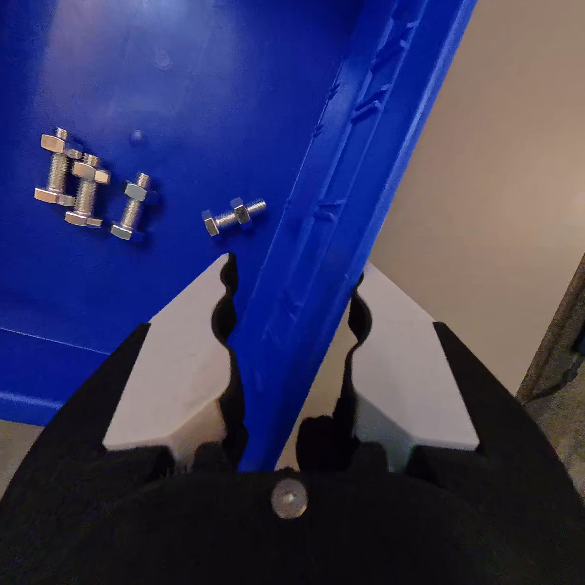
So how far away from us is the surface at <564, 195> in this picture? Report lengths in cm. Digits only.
23.6

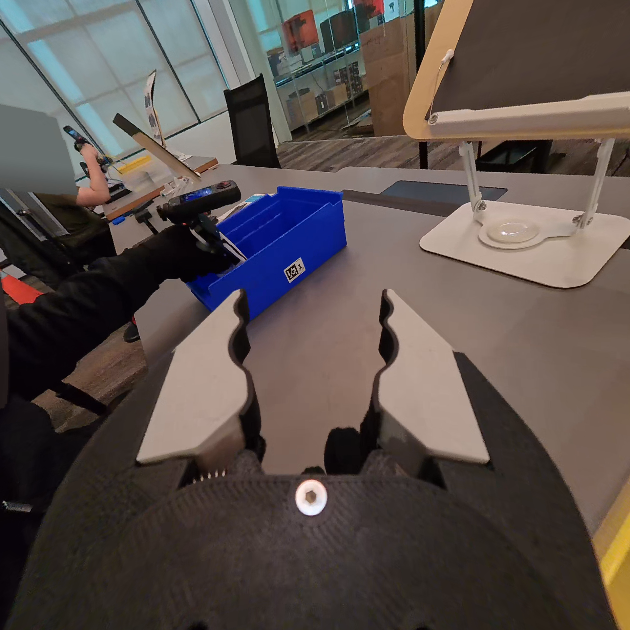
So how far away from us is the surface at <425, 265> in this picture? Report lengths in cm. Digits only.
41.9

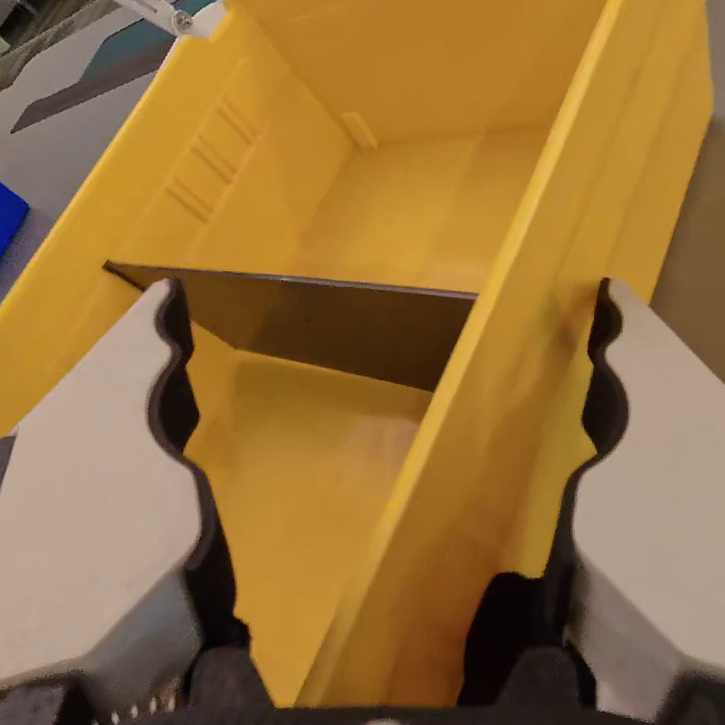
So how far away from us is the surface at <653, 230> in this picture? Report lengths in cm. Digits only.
17.7

